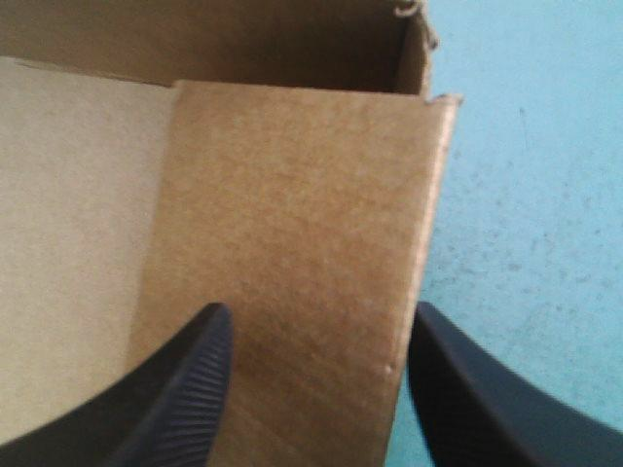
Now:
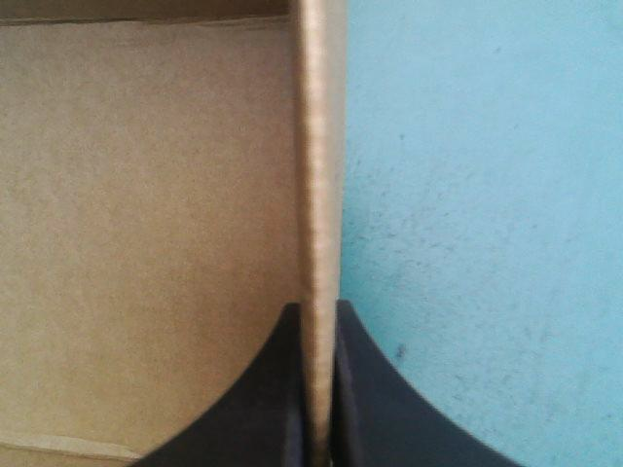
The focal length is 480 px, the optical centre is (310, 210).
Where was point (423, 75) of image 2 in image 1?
[557, 14]
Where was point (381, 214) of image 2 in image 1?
[498, 234]
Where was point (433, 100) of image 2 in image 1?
[574, 54]
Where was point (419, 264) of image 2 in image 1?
[560, 309]
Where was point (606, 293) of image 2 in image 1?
out of view
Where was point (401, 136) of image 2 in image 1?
[525, 112]
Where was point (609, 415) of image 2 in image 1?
out of view
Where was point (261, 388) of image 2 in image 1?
on the gripper
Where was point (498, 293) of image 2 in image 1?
out of view
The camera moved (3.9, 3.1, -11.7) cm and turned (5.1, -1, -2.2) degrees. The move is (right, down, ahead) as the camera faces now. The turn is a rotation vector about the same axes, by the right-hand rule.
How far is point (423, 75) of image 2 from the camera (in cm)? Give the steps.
Match in image 1: (557, 14)
Lens distortion: small
With the camera's turn undone = (557, 14) rotated by (-5.1, 1, 2.2) degrees = (566, 70)
Parallax in x = 566 - 423 = 143 px
Pixels from centre = 566 - 310 = 256 px
Depth = (focal length * move right - pixels from centre * move ahead) / parallax = (480 * 3.9 - 256 * (-11.7)) / 143 = (1872 - (-2995.2)) / 143 = 4867.2 / 143 = 34.0 cm
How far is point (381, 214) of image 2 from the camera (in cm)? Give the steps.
Match in image 1: (498, 234)
Lens distortion: small
With the camera's turn undone = (498, 234) rotated by (-5.1, 1, 2.2) degrees = (508, 285)
Parallax in x = 508 - 381 = 127 px
Pixels from centre = 508 - 310 = 198 px
Depth = (focal length * move right - pixels from centre * move ahead) / parallax = (480 * 3.9 - 198 * (-11.7)) / 127 = (1872 - (-2316.6)) / 127 = 4188.6 / 127 = 33.0 cm
